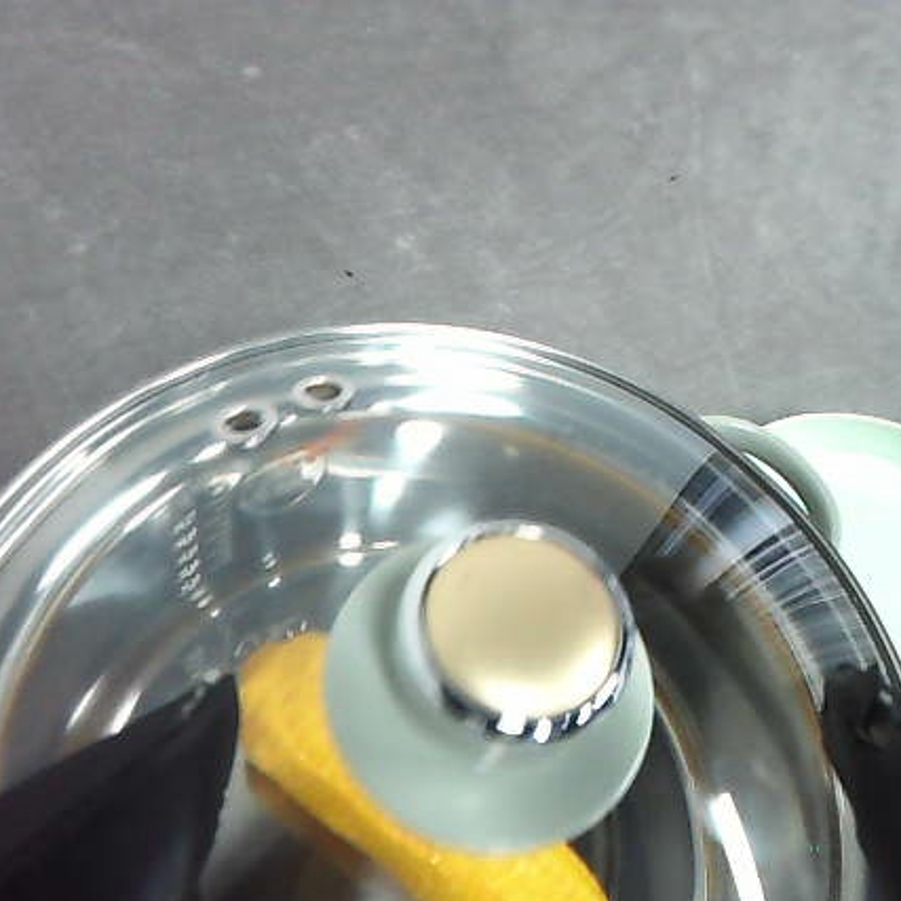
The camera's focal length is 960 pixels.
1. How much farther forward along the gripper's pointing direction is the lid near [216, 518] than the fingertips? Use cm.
roughly 13.8 centimeters
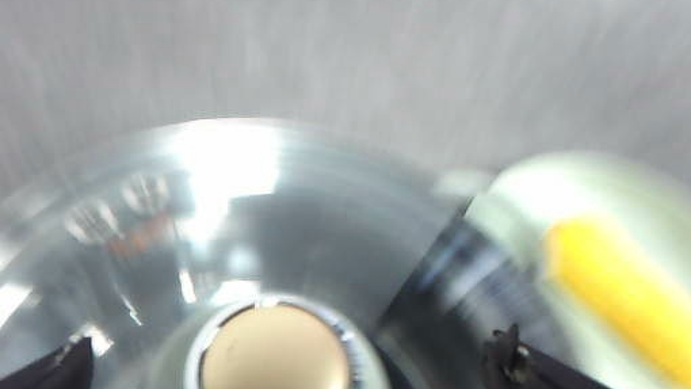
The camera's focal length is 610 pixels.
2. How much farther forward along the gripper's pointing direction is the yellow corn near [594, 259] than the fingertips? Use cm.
roughly 22.6 centimeters
